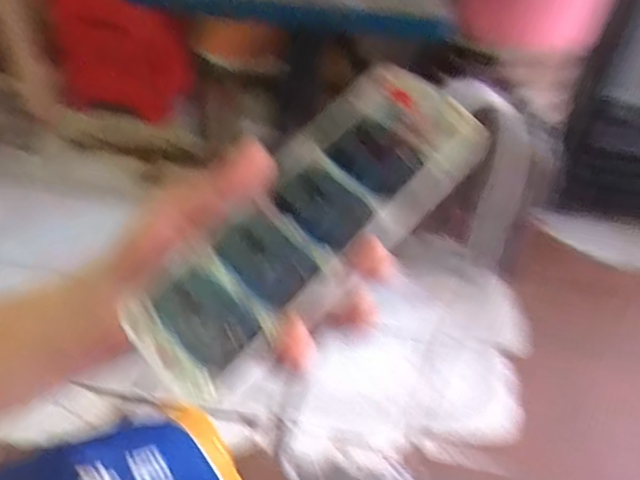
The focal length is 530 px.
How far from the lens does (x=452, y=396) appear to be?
1206mm

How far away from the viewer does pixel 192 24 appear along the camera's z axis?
1.496 metres

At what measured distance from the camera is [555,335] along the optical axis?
1.397 metres

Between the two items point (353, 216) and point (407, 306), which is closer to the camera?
point (353, 216)

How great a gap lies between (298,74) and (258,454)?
0.863m

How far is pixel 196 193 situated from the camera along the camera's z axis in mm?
276

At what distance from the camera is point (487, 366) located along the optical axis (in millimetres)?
1239

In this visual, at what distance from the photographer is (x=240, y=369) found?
44.21 inches

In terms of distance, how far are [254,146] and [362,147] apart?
0.058 metres

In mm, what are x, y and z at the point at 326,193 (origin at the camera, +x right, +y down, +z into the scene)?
(3, -24, 270)

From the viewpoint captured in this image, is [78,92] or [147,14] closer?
[147,14]

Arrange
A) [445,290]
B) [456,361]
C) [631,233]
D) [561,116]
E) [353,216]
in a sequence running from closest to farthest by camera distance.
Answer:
[353,216], [561,116], [456,361], [445,290], [631,233]

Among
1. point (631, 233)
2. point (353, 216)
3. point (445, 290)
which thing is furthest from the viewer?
point (631, 233)

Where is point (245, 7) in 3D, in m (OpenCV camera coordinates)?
(-0.175, -0.549, 1.258)

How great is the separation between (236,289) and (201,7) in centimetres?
134.4

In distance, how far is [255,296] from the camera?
26.2 centimetres

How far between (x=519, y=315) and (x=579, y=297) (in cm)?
24.0

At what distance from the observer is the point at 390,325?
1.298 meters

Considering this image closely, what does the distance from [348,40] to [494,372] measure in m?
0.801

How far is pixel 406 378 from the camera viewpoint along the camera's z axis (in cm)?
124.4

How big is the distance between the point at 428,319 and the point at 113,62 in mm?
1291

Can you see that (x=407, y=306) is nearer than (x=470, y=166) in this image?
No

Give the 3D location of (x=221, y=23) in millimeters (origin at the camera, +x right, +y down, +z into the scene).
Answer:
(-260, -573, 1407)
